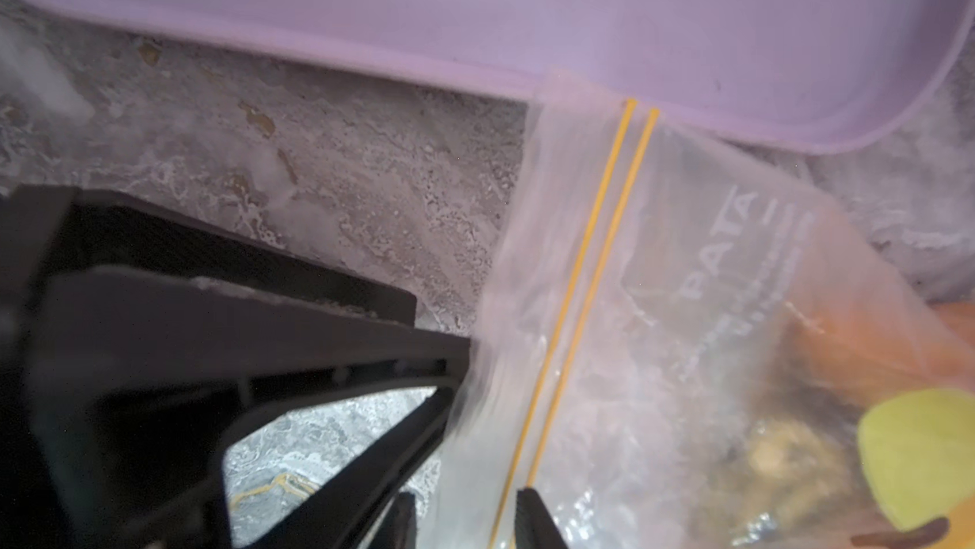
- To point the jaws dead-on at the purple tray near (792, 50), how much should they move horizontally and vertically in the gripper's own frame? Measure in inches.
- right: 3.9 inches, up: 3.8 inches
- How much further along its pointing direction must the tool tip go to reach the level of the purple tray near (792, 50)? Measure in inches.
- about 2.9 inches
